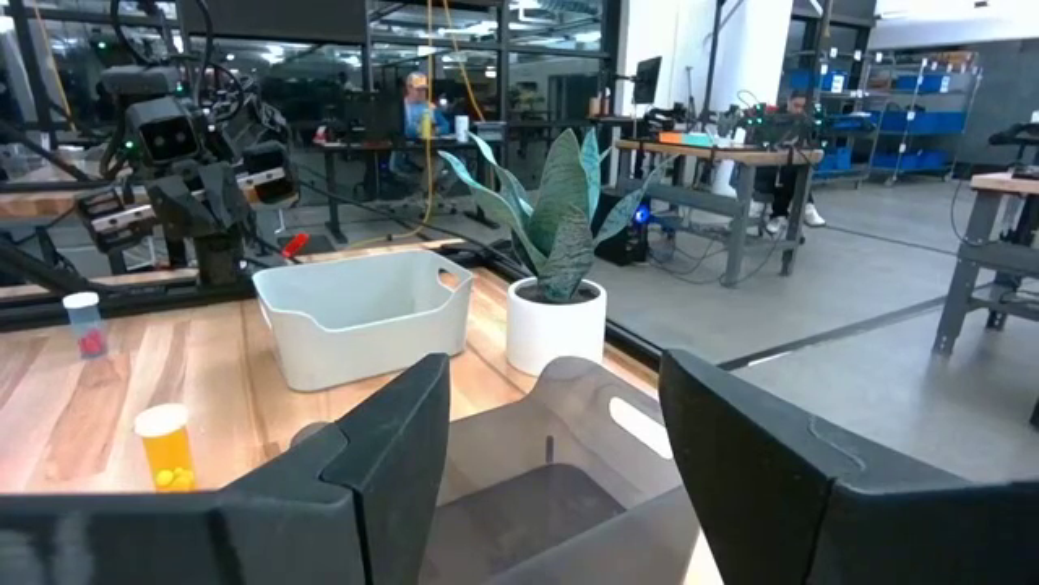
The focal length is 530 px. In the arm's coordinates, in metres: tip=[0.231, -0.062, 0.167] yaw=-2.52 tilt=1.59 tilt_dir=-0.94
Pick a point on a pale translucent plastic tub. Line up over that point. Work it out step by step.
Pale translucent plastic tub: at (348, 333)
Where the gripper would land: below the picture
Error right in the picture ≈ -0.152 m
Error up in the picture ≈ 0.328 m
Picture right, in the arm's axes = (cos(yaw), sin(yaw)) = (cos(-2.52), sin(-2.52)) = (-0.813, -0.582)
Picture up, in the arm's axes = (-sin(yaw), cos(yaw)) = (0.582, -0.813)
Move = error right · picture right + error up · picture up = -0.152 · (-0.813, -0.582) + 0.328 · (0.582, -0.813) = (0.314, -0.178) m
New position = tip + move = (0.231, -0.062) + (0.314, -0.178) = (0.545, -0.240) m
Distance to move = √(0.314² + (-0.178)²) = 0.361 m
Lined up to begin with (within 0.02 m)? 0.361 ≥ 0.02, so no
